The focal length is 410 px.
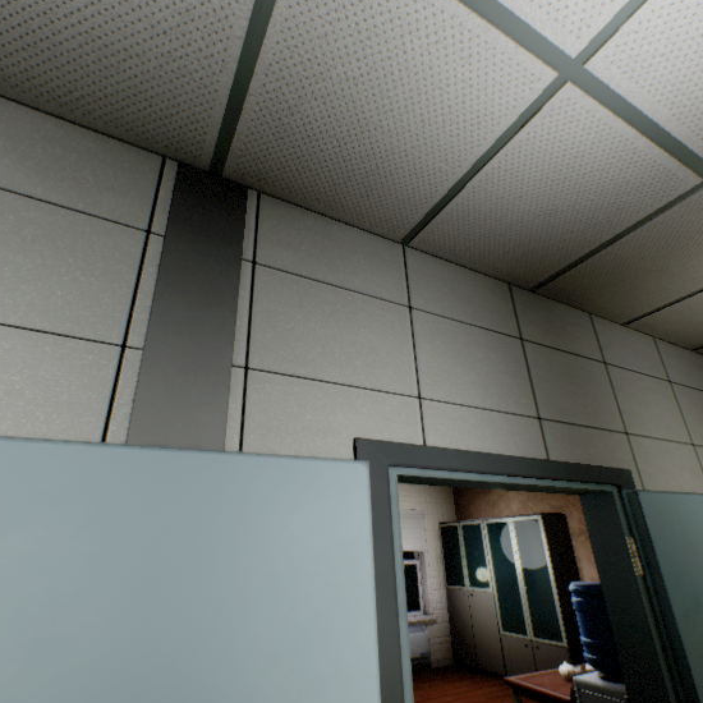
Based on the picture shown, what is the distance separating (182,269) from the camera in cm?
153

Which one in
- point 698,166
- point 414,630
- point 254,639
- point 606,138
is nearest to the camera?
point 254,639

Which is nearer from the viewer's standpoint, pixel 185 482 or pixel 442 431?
pixel 185 482

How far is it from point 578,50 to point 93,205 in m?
1.75

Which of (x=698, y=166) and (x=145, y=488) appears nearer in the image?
(x=145, y=488)

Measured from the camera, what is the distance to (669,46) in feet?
4.76

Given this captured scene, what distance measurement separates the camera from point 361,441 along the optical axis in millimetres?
1614

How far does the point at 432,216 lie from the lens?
6.89 ft

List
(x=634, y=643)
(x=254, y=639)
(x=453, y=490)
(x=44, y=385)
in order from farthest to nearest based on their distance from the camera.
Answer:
(x=453, y=490) → (x=634, y=643) → (x=44, y=385) → (x=254, y=639)

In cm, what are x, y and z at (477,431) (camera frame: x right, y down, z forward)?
(61, 39, 199)

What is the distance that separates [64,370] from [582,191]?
224cm

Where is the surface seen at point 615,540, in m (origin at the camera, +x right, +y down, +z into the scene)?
(1.44, 1.04, 2.25)

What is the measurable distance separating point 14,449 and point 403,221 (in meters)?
1.81

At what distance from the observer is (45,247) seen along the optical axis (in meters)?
1.34

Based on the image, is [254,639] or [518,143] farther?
[518,143]

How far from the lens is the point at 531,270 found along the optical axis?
8.23 feet

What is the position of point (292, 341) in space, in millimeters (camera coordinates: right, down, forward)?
(-246, -35, 1671)

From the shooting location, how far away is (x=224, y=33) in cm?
134

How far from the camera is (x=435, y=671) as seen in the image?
6238 mm

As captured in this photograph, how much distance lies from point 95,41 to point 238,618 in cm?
179

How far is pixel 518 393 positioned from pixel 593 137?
121 centimetres

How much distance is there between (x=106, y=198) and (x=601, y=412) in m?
2.85

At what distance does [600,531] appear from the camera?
7.64 ft
